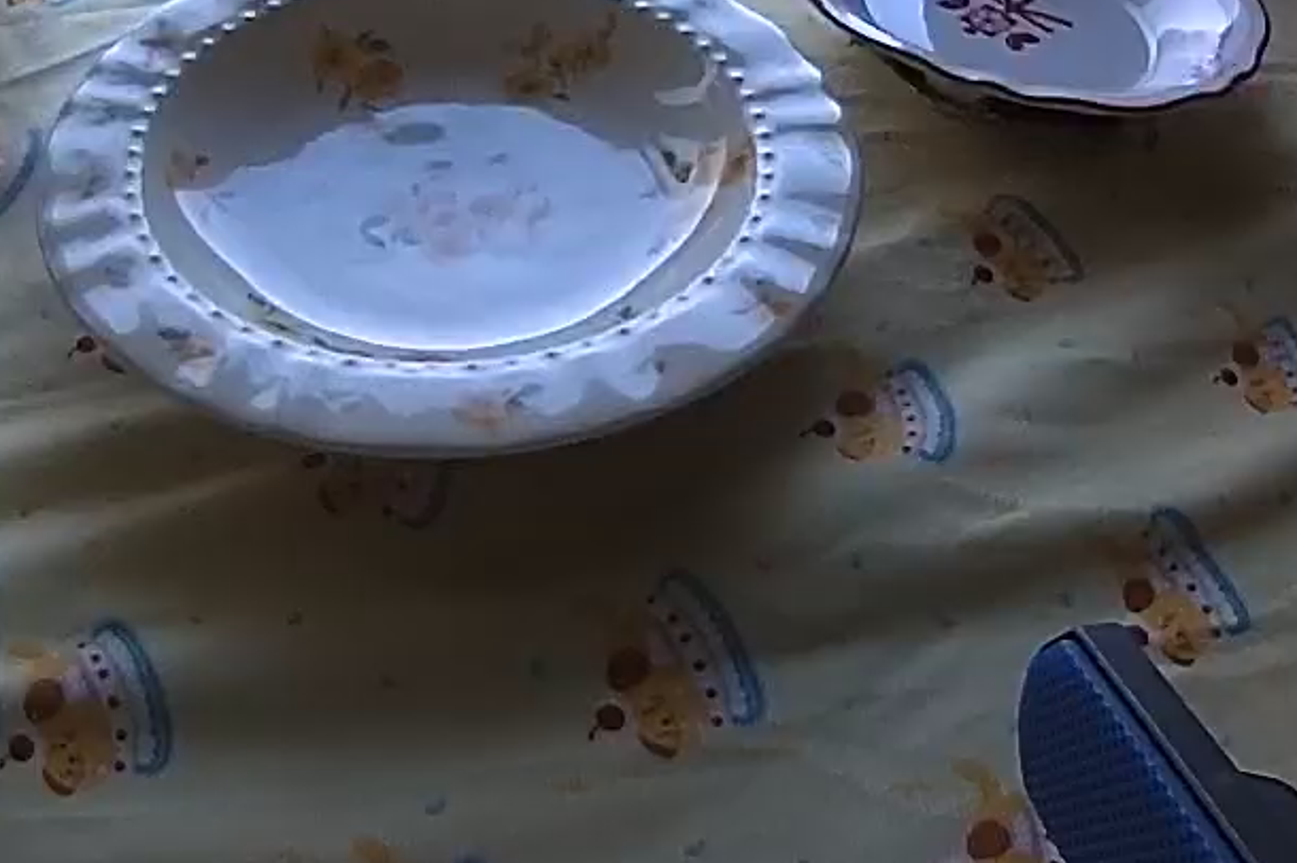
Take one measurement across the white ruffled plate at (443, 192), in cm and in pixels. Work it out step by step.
True span ≈ 19.5 cm
Edge pixels: (47, 193), (857, 193)
Span in pixels = 857 - 47 = 810 px
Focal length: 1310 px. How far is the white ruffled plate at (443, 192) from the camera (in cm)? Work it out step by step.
Depth = focal length × true span / span in pixels = 1310 × 19.5 / 810 = 31.5 cm
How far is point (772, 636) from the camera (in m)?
0.252
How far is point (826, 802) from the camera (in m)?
0.226
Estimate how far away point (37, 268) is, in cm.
33.8
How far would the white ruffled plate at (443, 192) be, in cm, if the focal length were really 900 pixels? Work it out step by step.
Depth = focal length × true span / span in pixels = 900 × 19.5 / 810 = 21.7 cm
